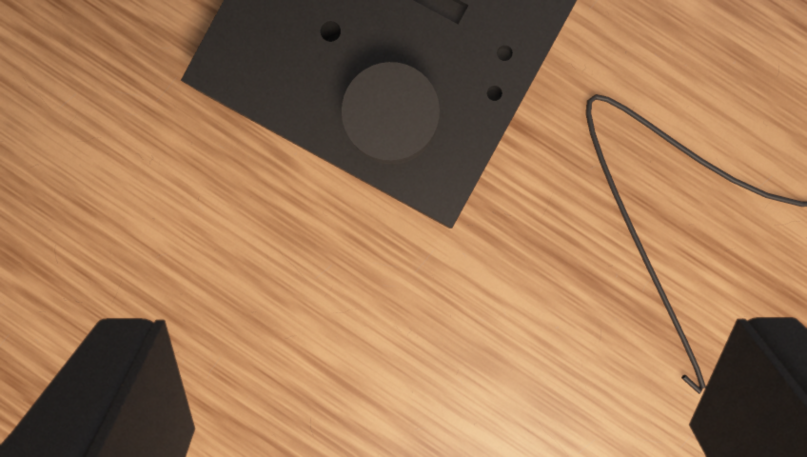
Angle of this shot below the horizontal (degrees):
88°
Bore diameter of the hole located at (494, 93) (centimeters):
0.8 centimeters
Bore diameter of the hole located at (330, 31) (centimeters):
1.2 centimeters
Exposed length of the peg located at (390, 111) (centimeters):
1.9 centimeters
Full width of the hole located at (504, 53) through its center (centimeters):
0.9 centimeters
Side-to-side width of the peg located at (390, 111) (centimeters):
5.1 centimeters
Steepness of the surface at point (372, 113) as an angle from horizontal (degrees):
0°
